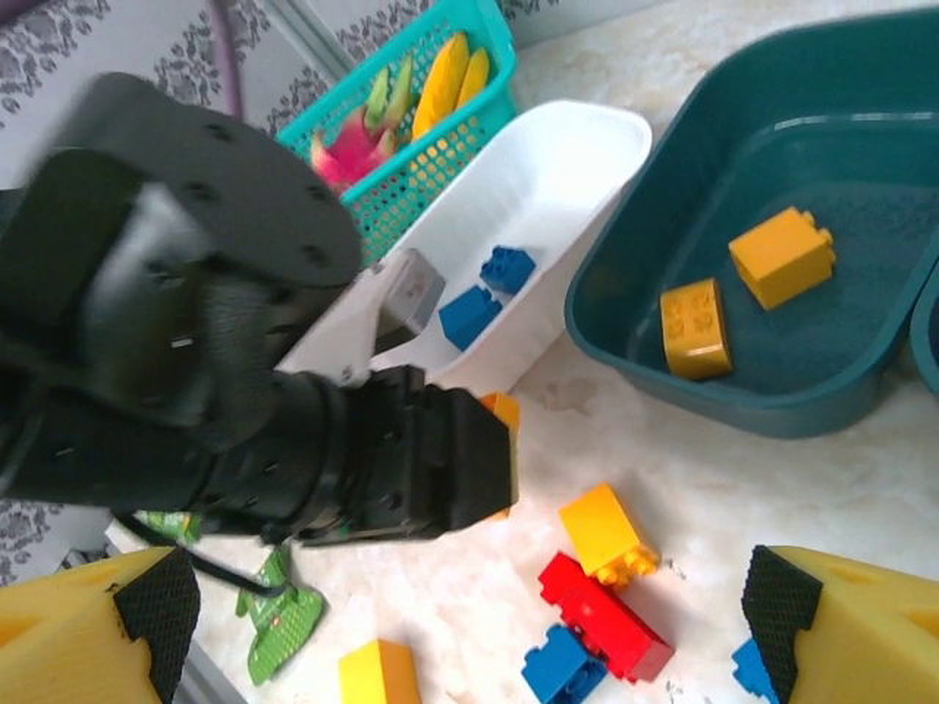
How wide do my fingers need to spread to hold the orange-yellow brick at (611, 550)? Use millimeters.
About 32 mm.
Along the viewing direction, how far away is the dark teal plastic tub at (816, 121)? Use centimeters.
About 37.4 cm.
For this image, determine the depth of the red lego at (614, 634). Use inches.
About 10.3 in.
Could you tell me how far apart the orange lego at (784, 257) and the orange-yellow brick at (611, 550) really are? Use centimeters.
About 18.0 cm.
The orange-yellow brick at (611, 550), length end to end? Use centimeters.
About 4.6 cm.
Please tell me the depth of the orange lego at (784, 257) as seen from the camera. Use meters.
About 0.306 m.
